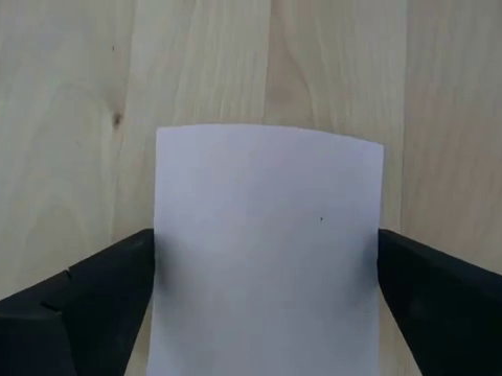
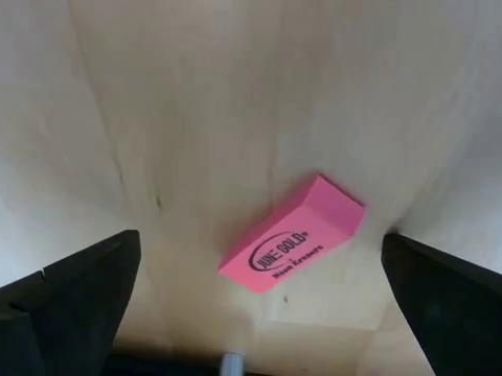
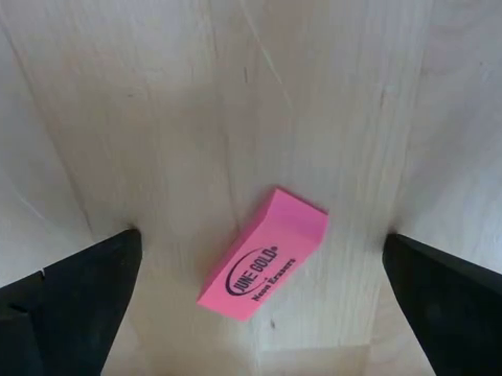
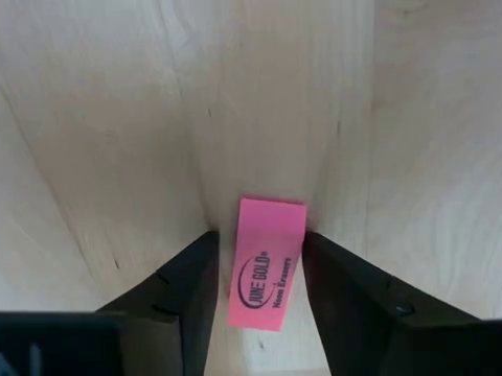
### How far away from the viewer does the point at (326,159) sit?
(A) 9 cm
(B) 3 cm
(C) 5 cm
(A)

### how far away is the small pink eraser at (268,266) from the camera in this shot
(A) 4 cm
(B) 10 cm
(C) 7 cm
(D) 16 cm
(B)

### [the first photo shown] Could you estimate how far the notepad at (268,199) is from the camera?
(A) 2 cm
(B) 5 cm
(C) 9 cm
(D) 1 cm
(C)

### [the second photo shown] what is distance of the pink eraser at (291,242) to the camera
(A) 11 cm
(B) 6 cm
(A)

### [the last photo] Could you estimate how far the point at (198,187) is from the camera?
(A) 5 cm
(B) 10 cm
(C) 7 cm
(B)

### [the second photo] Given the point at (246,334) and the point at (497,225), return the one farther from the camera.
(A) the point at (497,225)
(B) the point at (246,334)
(B)

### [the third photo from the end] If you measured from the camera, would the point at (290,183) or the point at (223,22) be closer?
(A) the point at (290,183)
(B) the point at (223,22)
(B)

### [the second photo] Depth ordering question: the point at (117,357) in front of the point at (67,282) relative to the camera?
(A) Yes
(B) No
(B)

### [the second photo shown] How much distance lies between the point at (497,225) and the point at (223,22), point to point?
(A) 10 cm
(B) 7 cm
(A)

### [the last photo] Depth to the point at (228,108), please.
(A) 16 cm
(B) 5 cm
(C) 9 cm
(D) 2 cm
(C)

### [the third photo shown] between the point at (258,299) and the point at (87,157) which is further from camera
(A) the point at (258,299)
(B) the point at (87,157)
(A)

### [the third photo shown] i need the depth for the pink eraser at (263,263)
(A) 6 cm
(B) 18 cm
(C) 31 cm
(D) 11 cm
(D)

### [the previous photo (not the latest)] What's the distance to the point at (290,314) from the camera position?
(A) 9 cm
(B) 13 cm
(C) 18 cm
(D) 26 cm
(B)

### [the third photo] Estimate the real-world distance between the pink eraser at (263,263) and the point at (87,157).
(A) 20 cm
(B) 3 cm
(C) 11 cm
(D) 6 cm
(D)

